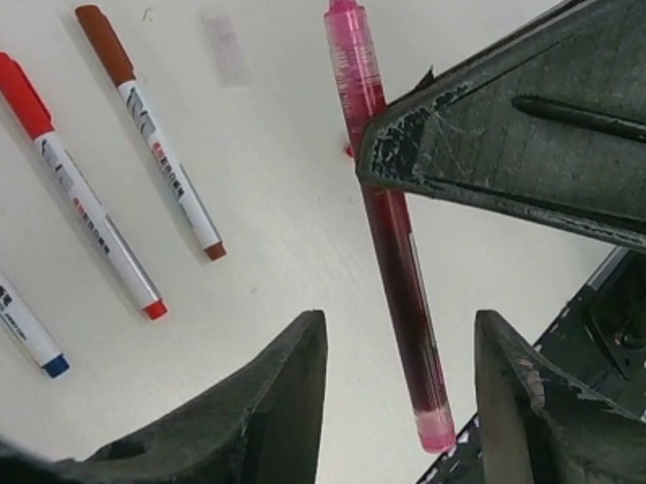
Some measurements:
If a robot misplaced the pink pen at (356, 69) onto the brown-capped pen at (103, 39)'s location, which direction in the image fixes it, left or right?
right
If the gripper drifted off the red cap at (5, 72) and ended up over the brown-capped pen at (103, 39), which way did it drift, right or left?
right
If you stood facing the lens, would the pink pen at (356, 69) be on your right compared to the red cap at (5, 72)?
no
